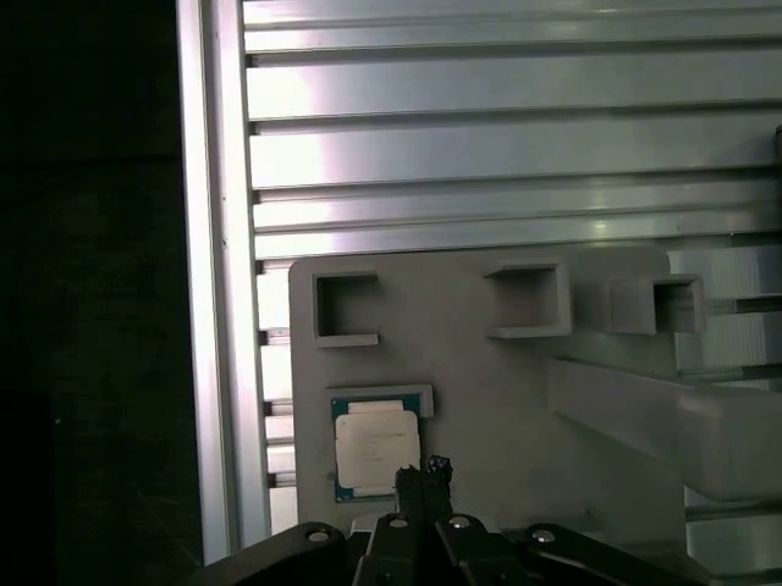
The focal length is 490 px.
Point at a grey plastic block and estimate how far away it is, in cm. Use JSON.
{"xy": [648, 304], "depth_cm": 23.6}
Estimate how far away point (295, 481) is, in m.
0.272
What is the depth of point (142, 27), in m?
1.102
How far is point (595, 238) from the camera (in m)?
0.283
